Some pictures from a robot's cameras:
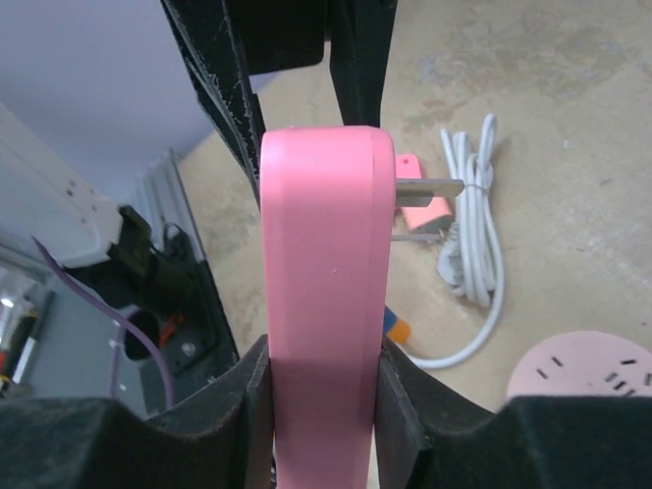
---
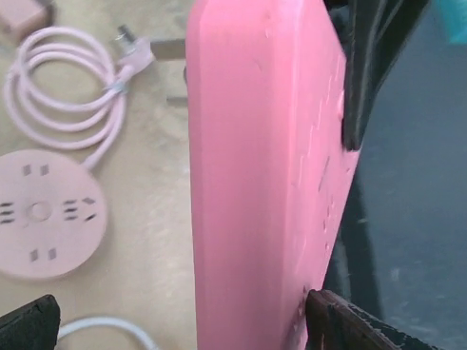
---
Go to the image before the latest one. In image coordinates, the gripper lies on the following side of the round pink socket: left.
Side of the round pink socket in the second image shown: left.
